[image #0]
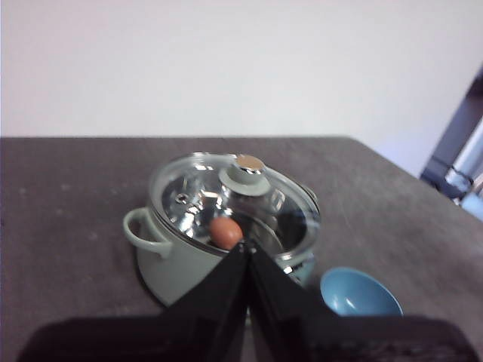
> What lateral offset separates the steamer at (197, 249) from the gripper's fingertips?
My estimate is 54mm left.
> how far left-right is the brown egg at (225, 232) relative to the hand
Roughly 33mm left.
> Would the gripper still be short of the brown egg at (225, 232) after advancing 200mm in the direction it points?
yes
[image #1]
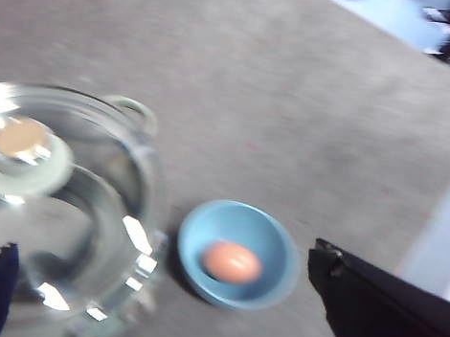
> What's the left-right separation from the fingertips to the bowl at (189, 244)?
Just about 25mm right.
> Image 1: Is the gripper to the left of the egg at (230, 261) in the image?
yes
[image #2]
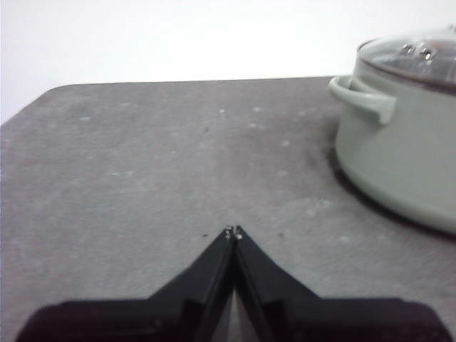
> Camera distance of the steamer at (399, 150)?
I'd say 282mm.
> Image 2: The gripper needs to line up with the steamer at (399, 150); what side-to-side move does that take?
Approximately 144mm right.
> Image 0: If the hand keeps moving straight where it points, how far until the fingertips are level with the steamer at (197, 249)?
208mm in the pointing direction.
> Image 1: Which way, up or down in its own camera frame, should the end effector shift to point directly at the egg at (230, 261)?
Down.
